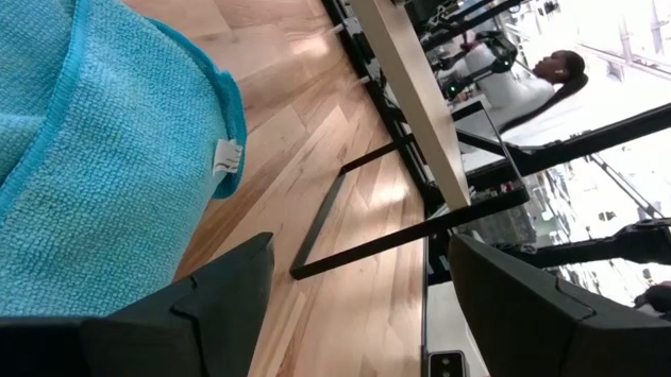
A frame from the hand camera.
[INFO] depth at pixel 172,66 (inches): 6.7
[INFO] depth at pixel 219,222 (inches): 9.1
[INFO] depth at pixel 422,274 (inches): 23.2
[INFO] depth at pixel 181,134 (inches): 6.5
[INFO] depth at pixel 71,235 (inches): 5.0
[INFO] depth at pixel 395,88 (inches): 7.4
